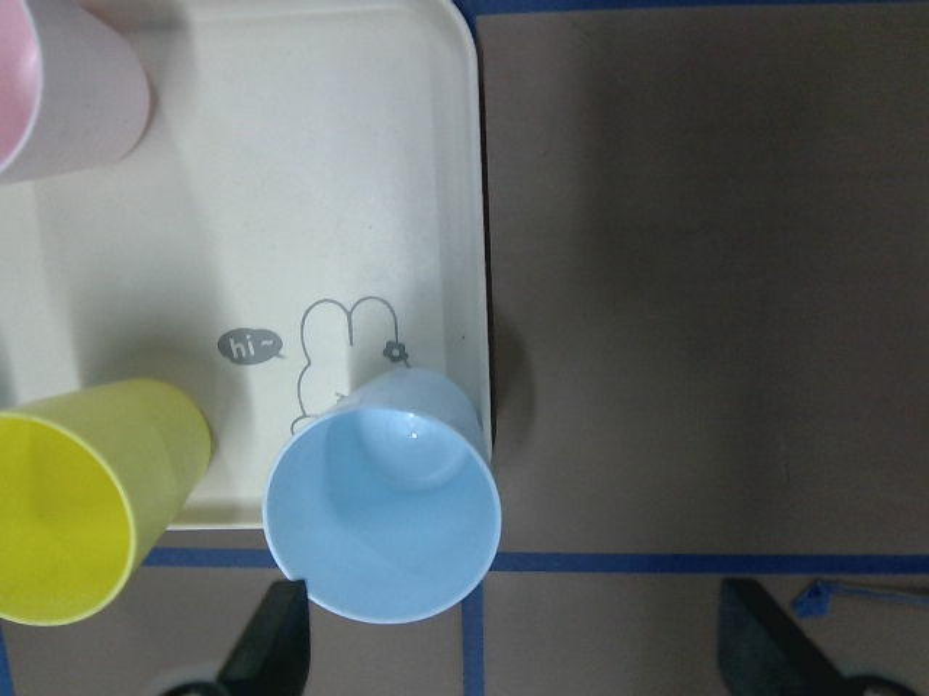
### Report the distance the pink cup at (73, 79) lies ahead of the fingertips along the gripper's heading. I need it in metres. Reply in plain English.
The fingertips would draw level with the pink cup at (73, 79) after a forward move of 0.062 m.

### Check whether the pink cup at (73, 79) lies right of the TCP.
No

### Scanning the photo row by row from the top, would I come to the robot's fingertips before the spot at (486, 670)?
Yes.

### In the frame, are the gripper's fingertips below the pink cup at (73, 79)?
Yes.

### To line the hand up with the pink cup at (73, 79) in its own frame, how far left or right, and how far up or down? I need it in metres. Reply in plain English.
The sideways and vertical offset from the gripper's axis to the pink cup at (73, 79) is 0.135 m left and 0.136 m up.

